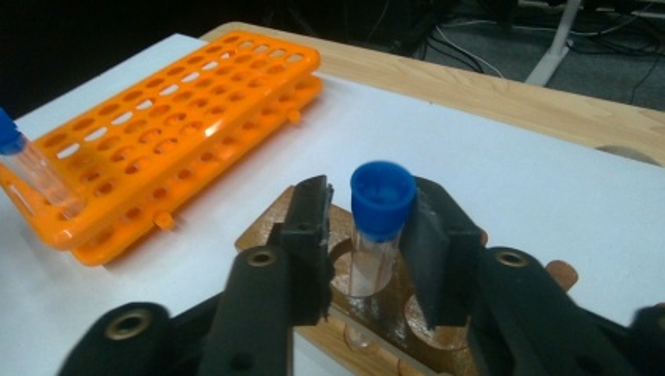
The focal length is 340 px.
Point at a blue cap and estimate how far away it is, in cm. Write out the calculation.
Location: (381, 180)
Endpoints: (383, 162), (383, 240)
Size in pixels = 240 - 162 = 78 px
Physical size ≈ 1.8 cm
Depth = focal length * physical size / size in pixels = 340 * 1.8 / 78 = 7.8 cm
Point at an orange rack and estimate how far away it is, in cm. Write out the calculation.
Location: (141, 151)
Endpoints: (30, 224), (317, 64)
Size in pixels = sqrt((317 - 30)^2 + (224 - 64)^2) = 329 px
Physical size ≈ 23.2 cm
Depth = focal length * physical size / size in pixels = 340 * 23.2 / 329 = 24.0 cm
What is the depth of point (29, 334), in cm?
20.8
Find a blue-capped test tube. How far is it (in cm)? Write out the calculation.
Location: (21, 157)
Endpoints: (21, 177), (43, 157)
Size in pixels = sqrt((43 - 21)^2 + (177 - 157)^2) = 30 px
Physical size ≈ 1.5 cm
Depth = focal length * physical size / size in pixels = 340 * 1.5 / 30 = 17.0 cm
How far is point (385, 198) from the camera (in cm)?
7.7
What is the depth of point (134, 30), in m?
1.033
